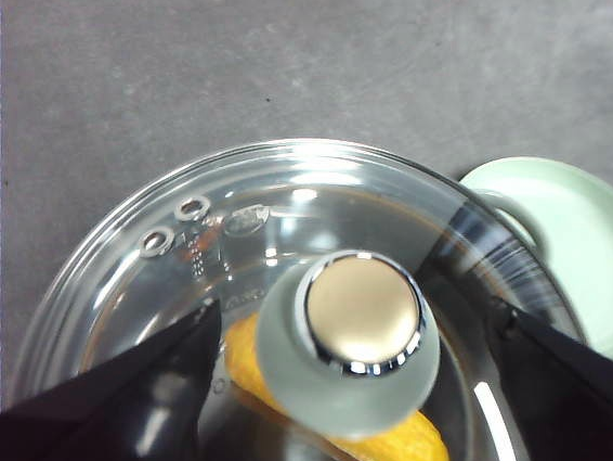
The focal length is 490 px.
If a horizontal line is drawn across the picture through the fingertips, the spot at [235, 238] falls above it.
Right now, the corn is 0.151 m from the gripper tips.
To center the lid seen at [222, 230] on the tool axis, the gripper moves 0.070 m to the left and 0.028 m down.
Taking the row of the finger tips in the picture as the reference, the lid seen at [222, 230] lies above it.
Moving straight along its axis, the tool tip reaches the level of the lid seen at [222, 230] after 0.128 m.
